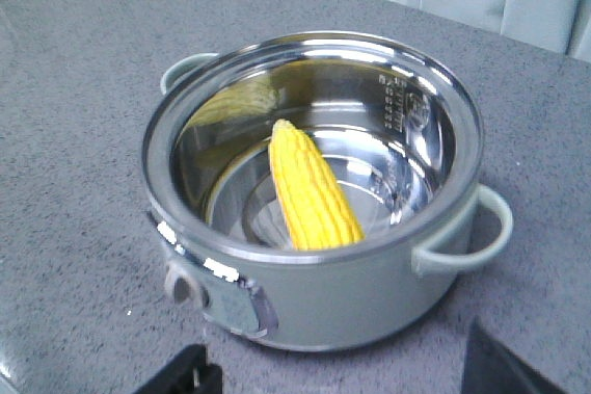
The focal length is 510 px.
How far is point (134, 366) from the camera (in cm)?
40.4
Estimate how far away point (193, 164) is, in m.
0.398
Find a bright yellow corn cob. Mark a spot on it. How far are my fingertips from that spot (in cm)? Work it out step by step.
Where the fingertips would meet: at (342, 377), depth ≈ 11.7 cm
Bright yellow corn cob: at (322, 222), depth ≈ 35.8 cm
Forward = object depth - fingertip depth = 35.8 - 11.7 = 24.1 cm
Right of the fingertips ≈ -0.8 cm
Down from the fingertips ≈ -4.2 cm
Distance = √(forward² + right² + down²) = √(24.1² + (-0.8)² + (-4.2)²) = 24.5 cm
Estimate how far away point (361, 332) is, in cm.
35.4
